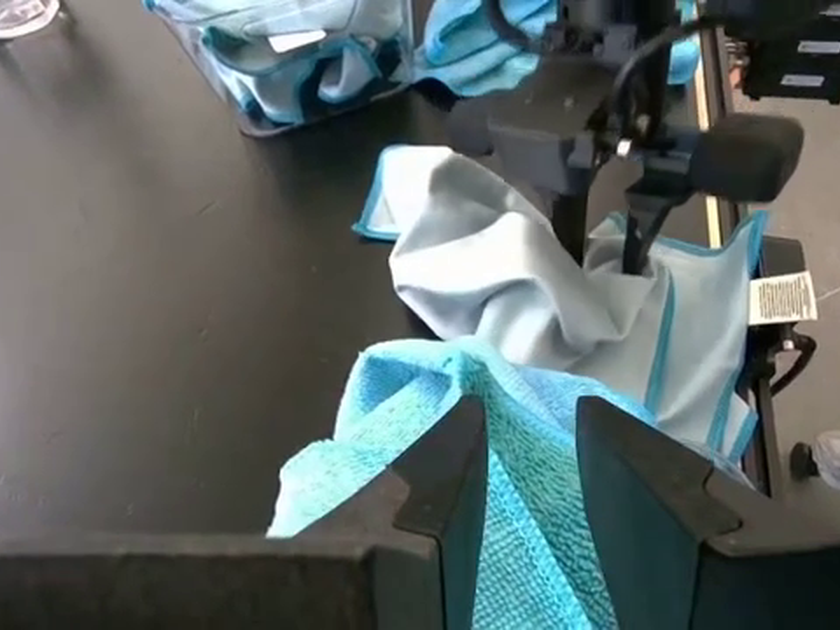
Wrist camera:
Q1. What lateral and vertical jog brings the TCP onto the line toward the bright blue towel at (462,58)?
A1. 2.6 centimetres to the left, then 9.8 centimetres up

Q2. How far must the jaws travel forward to reach the level of the bright blue towel at (462,58)?
A2. 39.1 centimetres

